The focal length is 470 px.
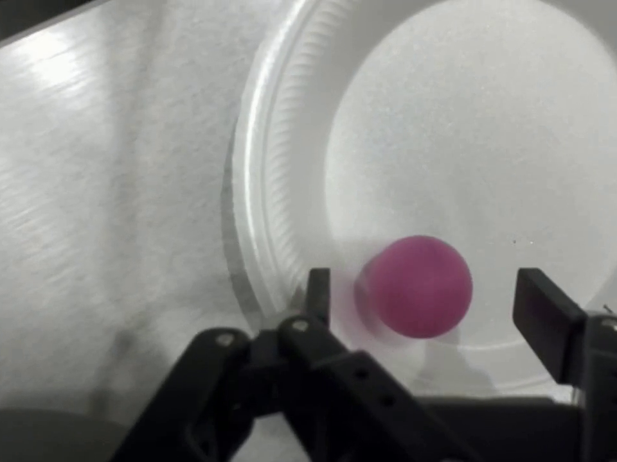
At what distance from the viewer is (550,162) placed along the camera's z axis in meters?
0.201

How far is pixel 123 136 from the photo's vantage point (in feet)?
0.586

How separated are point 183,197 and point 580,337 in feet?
0.464

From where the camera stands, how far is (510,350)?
208 millimetres

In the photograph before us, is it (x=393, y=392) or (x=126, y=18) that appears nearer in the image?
(x=393, y=392)

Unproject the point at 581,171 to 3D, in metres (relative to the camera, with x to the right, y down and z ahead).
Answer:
(0.122, -0.027, 0.204)

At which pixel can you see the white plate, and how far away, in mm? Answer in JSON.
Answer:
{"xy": [485, 129], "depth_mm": 195}

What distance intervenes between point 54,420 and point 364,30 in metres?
0.189

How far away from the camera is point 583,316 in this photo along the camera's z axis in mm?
124

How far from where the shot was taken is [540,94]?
0.197 m

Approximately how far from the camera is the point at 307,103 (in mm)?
173

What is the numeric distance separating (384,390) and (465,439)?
0.017m

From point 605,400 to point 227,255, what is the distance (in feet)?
0.453

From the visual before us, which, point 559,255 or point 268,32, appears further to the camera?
point 559,255

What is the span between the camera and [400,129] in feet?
0.620

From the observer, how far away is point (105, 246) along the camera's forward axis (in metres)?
0.181

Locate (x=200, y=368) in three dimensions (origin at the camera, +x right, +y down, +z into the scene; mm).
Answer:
(-24, 30, 105)

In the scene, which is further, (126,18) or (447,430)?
(126,18)
